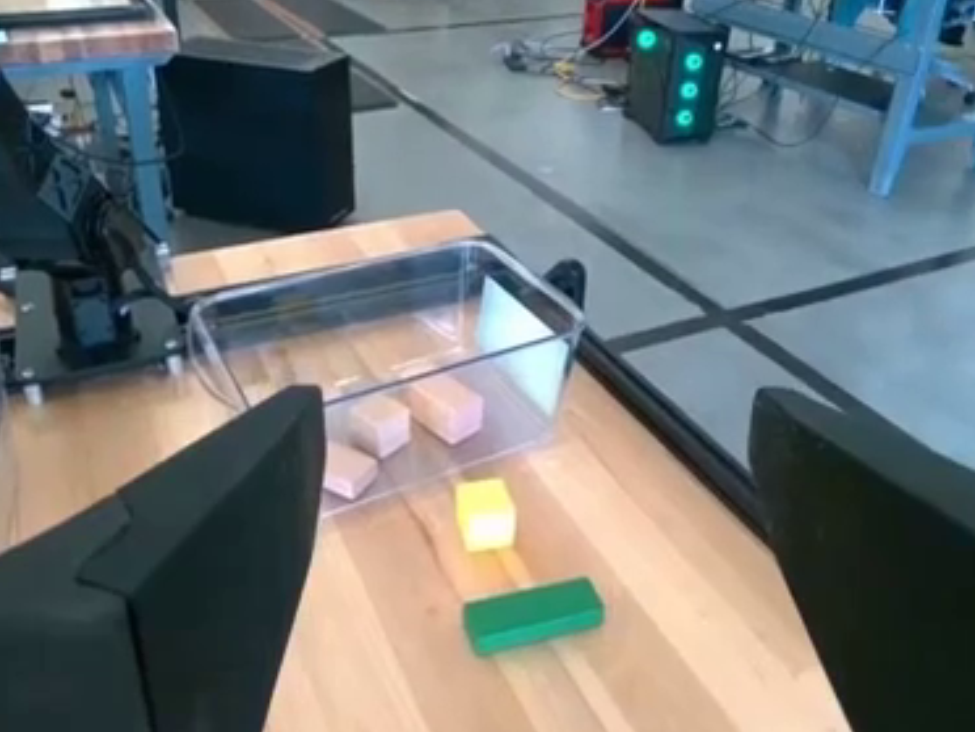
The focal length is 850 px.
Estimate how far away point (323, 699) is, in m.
0.43
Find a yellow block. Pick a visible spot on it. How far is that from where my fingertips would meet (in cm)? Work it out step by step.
Where the fingertips would meet: pixel (527, 440), depth ≈ 10.9 cm
Yellow block: pixel (486, 510), depth ≈ 51.4 cm
Ahead = object depth - fingertip depth = 51.4 - 10.9 = 40.5 cm
Right of the fingertips ≈ 1.5 cm
Down from the fingertips ≈ 11.2 cm
Total distance = sqrt(ahead^2 + right^2 + down^2) = sqrt(40.5^2 + 1.5^2 + 11.2^2) = 42.0 cm
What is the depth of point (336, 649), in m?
0.46
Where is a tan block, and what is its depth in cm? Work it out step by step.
Pixel: (444, 405)
Opposite edges: (415, 383), (476, 429)
Apparent span = sqrt((476 - 415)^2 + (429 - 383)^2) = 76 px
Physical span ≈ 5.4 cm
Distance = focal length * physical span / apparent span = 850 * 5.4 / 76 = 60.4 cm
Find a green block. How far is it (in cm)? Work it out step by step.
Pixel: (538, 615)
Opposite edges: (468, 631), (598, 598)
Apparent span = sqrt((598 - 468)^2 + (631 - 598)^2) = 134 px
Physical span ≈ 7.6 cm
Distance = focal length * physical span / apparent span = 850 * 7.6 / 134 = 48.2 cm
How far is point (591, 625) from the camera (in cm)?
46.8
